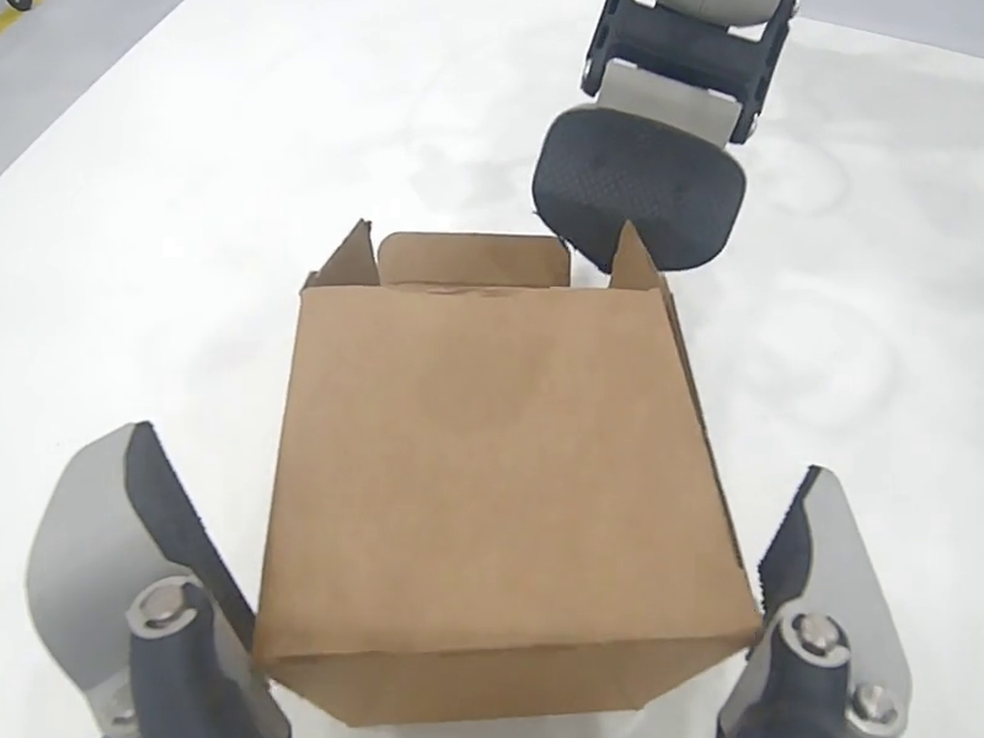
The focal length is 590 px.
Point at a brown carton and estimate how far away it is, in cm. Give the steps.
Position in the image: (502, 517)
Endpoints: (277, 473), (716, 479)
Apparent size = sqrt((716 - 277)^2 + (479 - 473)^2) = 439 px
True size ≈ 7.5 cm
Depth = focal length * true size / apparent size = 590 * 7.5 / 439 = 10.1 cm
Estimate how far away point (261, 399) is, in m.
0.210
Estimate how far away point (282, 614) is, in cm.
8.8
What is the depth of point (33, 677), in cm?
15.7
